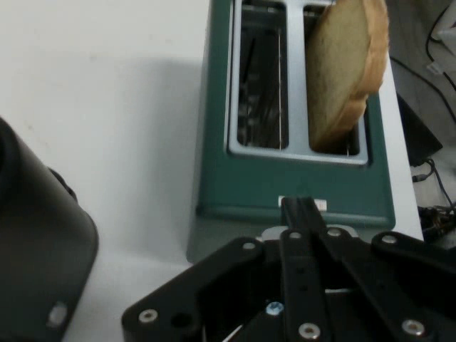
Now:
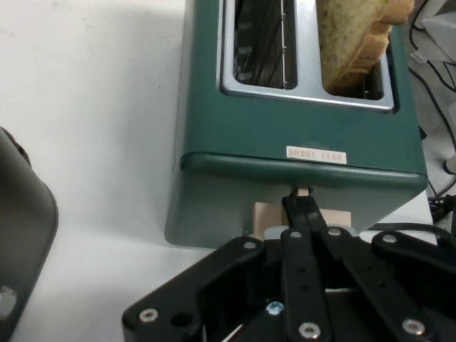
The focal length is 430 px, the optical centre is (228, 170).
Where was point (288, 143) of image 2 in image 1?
[280, 194]
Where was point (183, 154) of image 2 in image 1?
[198, 203]
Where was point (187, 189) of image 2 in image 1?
[202, 228]
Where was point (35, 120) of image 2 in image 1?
[78, 158]
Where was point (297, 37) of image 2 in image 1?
[289, 104]
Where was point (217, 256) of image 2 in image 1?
on the gripper
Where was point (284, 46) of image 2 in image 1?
[281, 109]
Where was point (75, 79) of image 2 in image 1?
[111, 122]
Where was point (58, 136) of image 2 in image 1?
[98, 172]
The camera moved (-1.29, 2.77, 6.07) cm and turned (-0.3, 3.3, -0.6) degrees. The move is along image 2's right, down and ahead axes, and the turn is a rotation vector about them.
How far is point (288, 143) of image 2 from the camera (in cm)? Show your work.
Match in image 1: (280, 194)
Lens distortion: small
Corrected for the turn = (280, 194) rotated by (0.3, -3.3, 0.6) degrees = (255, 192)
Shift in y = 192 - 143 = 49 px
Pixels from centre = 192 - 170 = 22 px
Depth = (focal length * move down - pixels from centre * move ahead) / shift = (430 * 2.77 - 22 * 6.07) / 49 = (1191.1 - 133.54) / 49 = 1057.56 / 49 = 21.6 cm
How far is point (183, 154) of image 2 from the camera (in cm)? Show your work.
Match in image 1: (198, 203)
Lens distortion: small
Corrected for the turn = (198, 203) rotated by (0.3, -3.3, 0.6) degrees = (173, 200)
Shift in y = 200 - 154 = 46 px
Pixels from centre = 200 - 170 = 30 px
Depth = (focal length * move down - pixels from centre * move ahead) / shift = (430 * 2.77 - 30 * 6.07) / 46 = (1191.1 - 182.1) / 46 = 1009 / 46 = 21.9 cm
